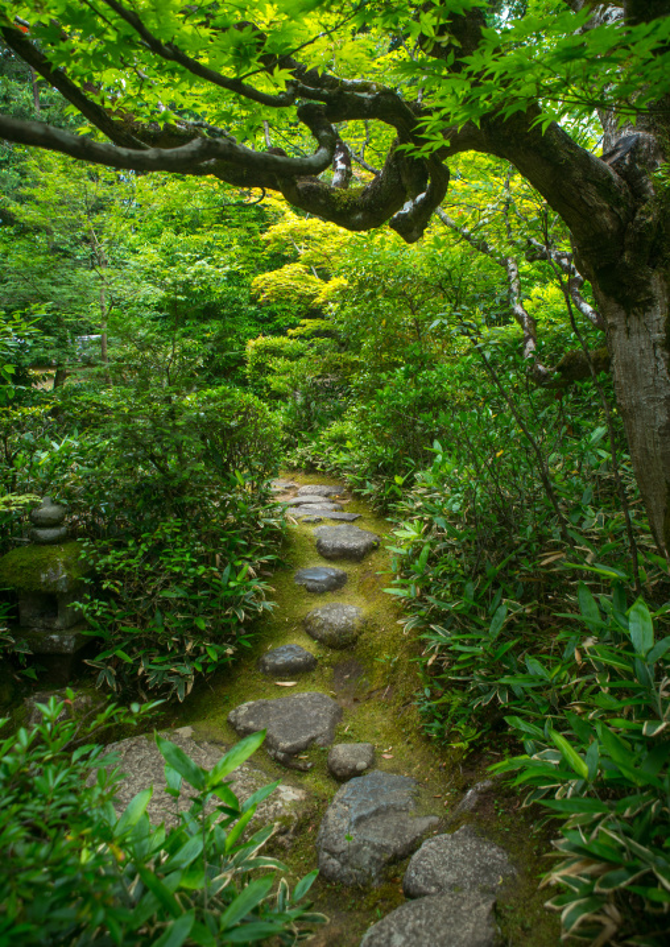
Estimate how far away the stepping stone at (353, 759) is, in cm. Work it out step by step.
Edge pixels: (327, 761), (373, 761)
Real size ≈ 22.1 cm
Size in the image = 373 - 327 = 46 px
Focal length ≈ 500 px
Depth = focal length × real size / size in the image = 500 × 22.1 / 46 = 240.2 cm
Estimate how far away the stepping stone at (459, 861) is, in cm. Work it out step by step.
Edge pixels: (403, 878), (516, 871)
Real size ≈ 38.3 cm
Size in the image = √((516 - 403)² + (878 - 871)²) = 113 px
Depth = focal length × real size / size in the image = 500 × 38.3 / 113 = 169.5 cm
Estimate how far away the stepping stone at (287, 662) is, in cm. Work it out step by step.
Edge pixels: (260, 669), (314, 657)
Real size ≈ 35.3 cm
Size in the image = √((314 - 260)² + (669 - 657)²) = 55 px
Depth = focal length × real size / size in the image = 500 × 35.3 / 55 = 320.9 cm
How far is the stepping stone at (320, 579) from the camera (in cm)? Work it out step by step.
Edge pixels: (294, 577), (346, 580)
Real size ≈ 40.9 cm
Size in the image = √((346 - 294)² + (580 - 577)²) = 52 px
Depth = focal length × real size / size in the image = 500 × 40.9 / 52 = 393.3 cm
